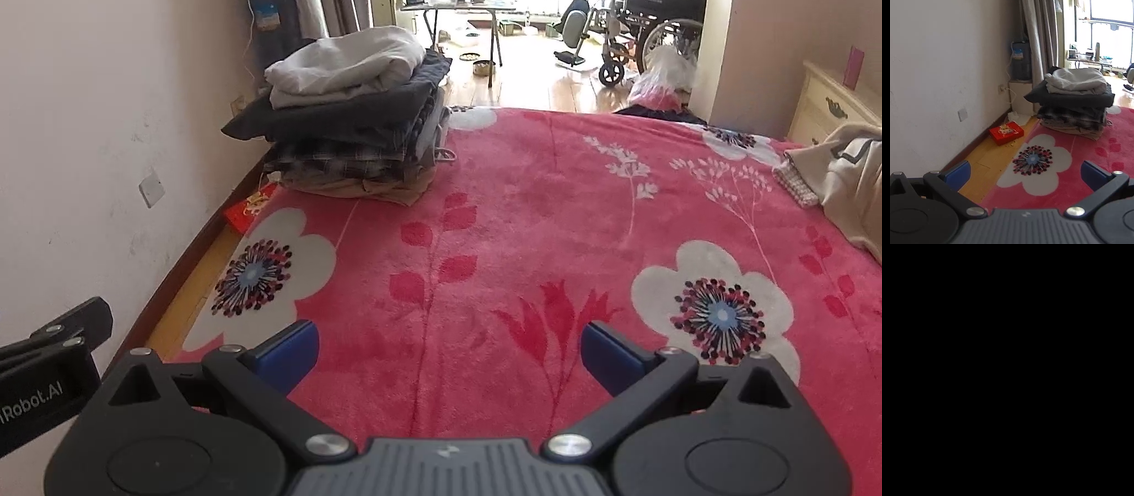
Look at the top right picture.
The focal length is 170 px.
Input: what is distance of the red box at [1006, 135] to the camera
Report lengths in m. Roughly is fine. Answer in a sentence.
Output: Looking through the camera, the red box at [1006, 135] is about 1.42 m away.
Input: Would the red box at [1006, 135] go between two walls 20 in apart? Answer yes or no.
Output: yes
